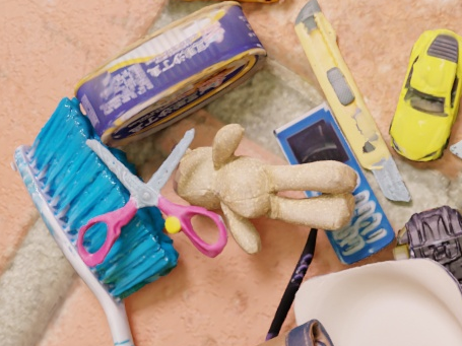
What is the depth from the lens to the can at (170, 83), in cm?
72.9
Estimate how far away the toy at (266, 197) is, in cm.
70.0
